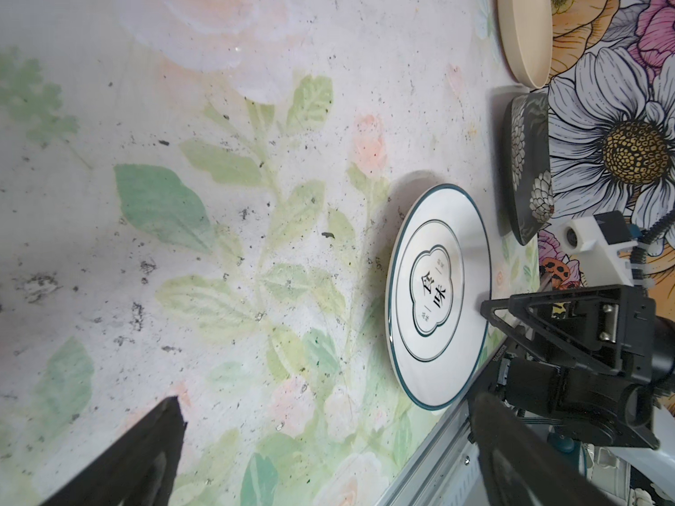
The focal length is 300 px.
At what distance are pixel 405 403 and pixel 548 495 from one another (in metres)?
0.238

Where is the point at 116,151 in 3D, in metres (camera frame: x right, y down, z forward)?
(-0.098, -0.042, 0.130)

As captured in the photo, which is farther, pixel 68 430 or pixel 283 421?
pixel 283 421

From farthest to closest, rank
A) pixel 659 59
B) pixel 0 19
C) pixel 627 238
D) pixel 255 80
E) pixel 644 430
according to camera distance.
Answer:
1. pixel 659 59
2. pixel 644 430
3. pixel 627 238
4. pixel 255 80
5. pixel 0 19

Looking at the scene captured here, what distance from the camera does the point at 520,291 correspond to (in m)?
0.517

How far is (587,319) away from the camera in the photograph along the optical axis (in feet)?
0.844

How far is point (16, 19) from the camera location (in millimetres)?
107

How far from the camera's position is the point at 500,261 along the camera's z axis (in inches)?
17.70

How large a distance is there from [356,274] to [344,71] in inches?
5.67

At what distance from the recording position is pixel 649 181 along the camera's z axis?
516 mm

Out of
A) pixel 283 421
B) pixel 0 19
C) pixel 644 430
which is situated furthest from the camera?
pixel 644 430

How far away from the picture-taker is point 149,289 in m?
0.142

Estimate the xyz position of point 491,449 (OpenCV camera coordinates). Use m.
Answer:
(0.045, 0.054, 0.092)

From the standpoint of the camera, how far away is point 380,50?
25.0 centimetres

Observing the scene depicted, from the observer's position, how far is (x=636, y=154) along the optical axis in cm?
51.7

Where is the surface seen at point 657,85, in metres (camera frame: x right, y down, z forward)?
(0.505, -0.247, 0.480)

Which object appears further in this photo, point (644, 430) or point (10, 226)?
point (644, 430)

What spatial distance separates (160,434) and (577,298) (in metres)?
0.306

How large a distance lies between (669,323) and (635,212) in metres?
0.377

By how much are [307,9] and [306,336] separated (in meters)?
0.207

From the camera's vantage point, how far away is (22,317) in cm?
11.3

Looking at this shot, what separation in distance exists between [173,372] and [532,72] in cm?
59.6

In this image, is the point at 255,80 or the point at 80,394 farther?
the point at 255,80
